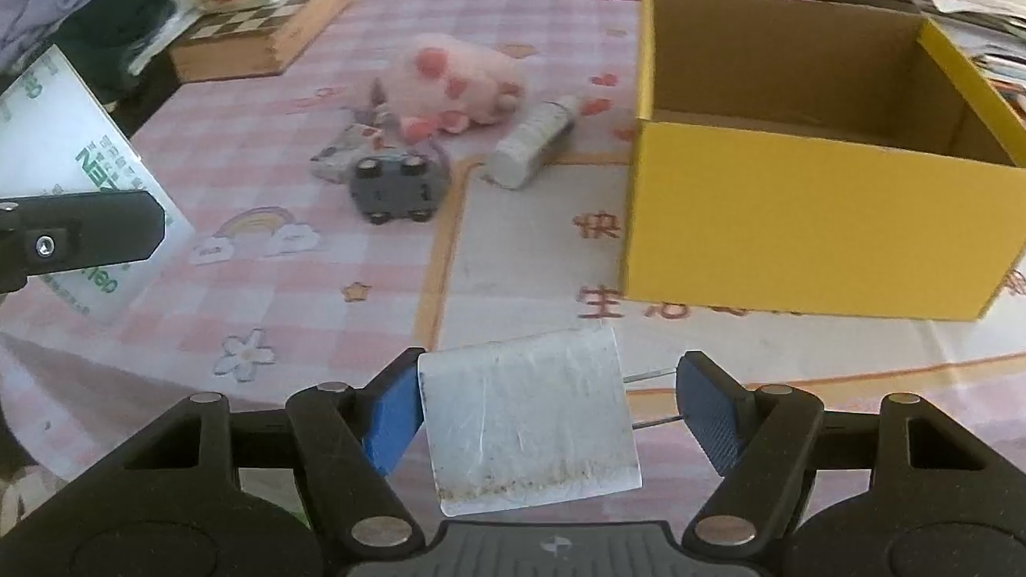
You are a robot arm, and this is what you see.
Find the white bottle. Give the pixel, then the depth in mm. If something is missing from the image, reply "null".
(533, 144), 395 millimetres
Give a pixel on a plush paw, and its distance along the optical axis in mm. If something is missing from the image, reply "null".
(455, 84), 415 millimetres
